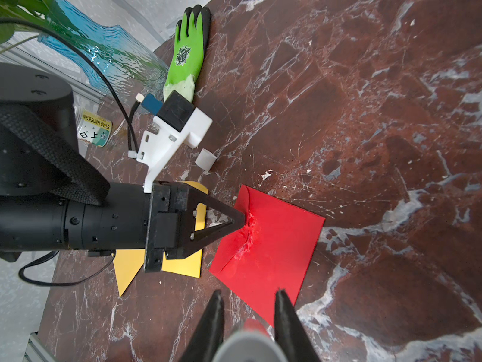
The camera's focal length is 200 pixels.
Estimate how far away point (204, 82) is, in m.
0.374
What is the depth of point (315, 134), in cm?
22.3
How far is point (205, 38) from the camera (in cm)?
39.3
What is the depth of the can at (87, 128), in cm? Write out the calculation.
True size ≈ 7.3 cm
Edges: (83, 139), (95, 114)
Apparent size = √((95 - 83)² + (139 - 114)²) = 28 px
Depth = focal length · true size / apparent size = 200 · 7.3 / 28 = 52.1 cm
